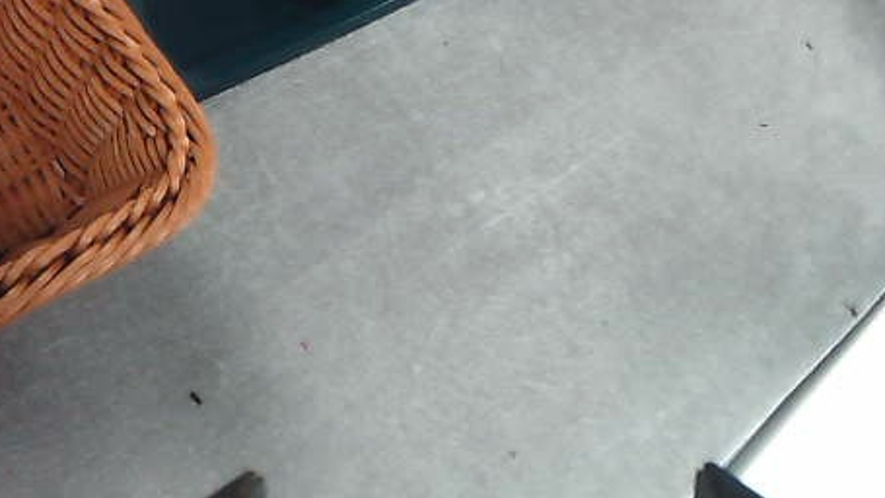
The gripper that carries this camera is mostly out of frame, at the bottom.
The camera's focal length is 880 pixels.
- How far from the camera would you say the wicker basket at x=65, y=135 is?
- ~303 mm
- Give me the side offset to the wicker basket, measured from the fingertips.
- left 144 mm
